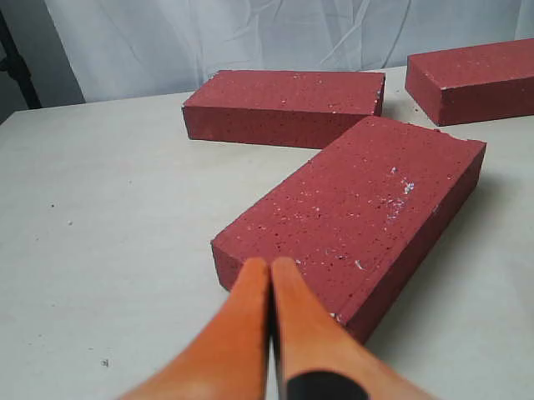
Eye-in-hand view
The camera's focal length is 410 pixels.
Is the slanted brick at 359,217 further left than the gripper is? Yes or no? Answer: no
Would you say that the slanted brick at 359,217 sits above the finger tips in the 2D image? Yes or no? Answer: yes
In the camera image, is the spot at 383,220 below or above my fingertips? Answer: above
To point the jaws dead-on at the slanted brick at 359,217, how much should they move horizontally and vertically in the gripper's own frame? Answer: right 68 millimeters / down 62 millimeters
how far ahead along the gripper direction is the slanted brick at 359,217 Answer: 180 millimeters
